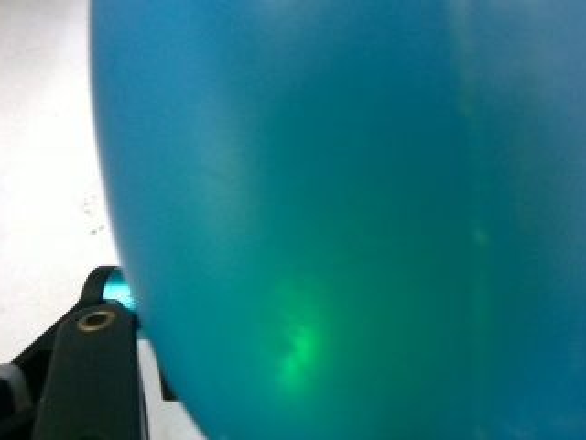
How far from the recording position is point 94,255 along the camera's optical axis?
203mm

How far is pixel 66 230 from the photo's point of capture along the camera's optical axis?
0.694 feet

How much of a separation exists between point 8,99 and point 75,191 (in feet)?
0.354

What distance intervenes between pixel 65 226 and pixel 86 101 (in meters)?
0.098

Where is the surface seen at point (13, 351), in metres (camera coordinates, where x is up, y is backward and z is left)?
(-0.061, -0.179, 0.130)

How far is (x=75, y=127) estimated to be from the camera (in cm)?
25.1

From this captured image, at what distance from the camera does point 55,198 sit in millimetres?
222

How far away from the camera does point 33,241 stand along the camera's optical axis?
20.9 centimetres

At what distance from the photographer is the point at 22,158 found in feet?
0.785

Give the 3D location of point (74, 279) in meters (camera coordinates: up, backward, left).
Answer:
(-0.030, -0.197, 0.110)

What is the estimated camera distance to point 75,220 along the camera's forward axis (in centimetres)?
21.4

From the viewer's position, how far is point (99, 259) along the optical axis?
201 millimetres

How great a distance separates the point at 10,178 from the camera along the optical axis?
0.232m

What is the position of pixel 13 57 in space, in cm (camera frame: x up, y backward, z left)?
(12.2, -29.2, 21.1)
